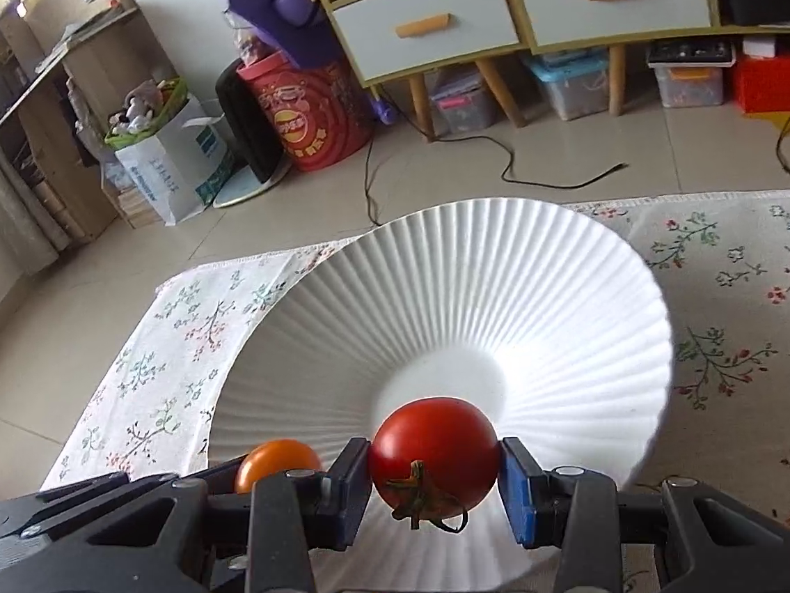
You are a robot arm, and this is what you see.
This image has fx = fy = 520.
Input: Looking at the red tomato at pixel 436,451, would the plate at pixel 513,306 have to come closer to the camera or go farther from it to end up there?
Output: Closer
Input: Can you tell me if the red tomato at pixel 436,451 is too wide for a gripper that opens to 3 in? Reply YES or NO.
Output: NO
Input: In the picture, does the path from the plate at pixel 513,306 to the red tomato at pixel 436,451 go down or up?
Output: Down
